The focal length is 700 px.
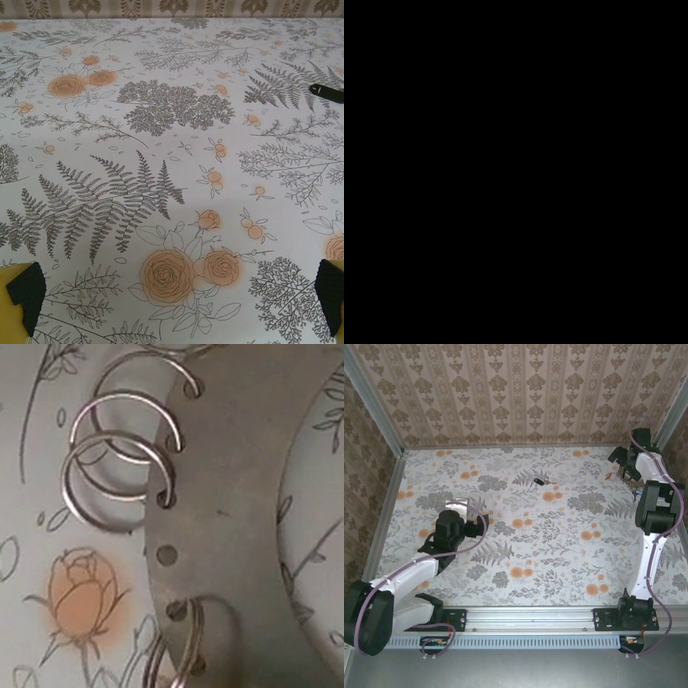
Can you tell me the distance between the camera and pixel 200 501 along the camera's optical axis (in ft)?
0.47

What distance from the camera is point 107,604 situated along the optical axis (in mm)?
149

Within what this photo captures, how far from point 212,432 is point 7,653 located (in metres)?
0.07

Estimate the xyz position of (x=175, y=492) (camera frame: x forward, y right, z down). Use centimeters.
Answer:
(14.6, 0.1, -0.5)

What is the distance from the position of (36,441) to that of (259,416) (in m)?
0.05

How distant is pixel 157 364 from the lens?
5.90 inches

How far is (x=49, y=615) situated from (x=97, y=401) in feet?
0.16

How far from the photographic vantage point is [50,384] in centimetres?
15.6

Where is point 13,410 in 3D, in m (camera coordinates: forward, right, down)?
(0.158, -0.036, -0.024)

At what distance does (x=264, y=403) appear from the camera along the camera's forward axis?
14.2 centimetres

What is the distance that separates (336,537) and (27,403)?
74 mm

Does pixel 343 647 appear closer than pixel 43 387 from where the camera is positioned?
Yes

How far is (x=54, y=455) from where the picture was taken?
15.5cm

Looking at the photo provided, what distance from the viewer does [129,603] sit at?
14.8cm

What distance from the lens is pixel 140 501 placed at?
0.15m

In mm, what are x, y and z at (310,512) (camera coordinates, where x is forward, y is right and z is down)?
(139, 27, -1)

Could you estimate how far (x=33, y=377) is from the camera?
158mm

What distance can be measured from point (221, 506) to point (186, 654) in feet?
0.10

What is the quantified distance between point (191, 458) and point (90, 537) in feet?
0.09
